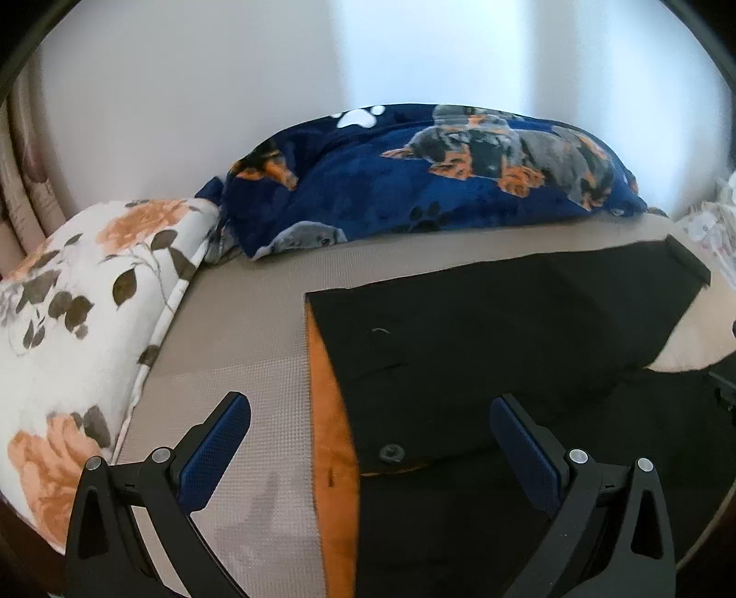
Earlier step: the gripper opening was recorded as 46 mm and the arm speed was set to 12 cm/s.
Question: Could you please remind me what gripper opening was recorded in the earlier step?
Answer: 46 mm

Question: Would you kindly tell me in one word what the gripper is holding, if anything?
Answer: Nothing

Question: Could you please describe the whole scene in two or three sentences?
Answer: A dark garment with an orange inner edge lies partly folded on a beige, textured surface. Behind it is a bundled blue fabric printed with dogs and paw prints, and to the left is a white fabric item with orange flowers and dark leaves. Two dark gripper fingers with blue pads reach in from the bottom of the view.

Question: From the camera, how far is the button near [391, 452]? Use a full sentence.
Answer: The range from the camera to the button near [391, 452] is 174 mm.

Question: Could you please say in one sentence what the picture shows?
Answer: The picture shows an open gripper in front of a dark garment laid on a beige surface, with patterned fabrics around it.

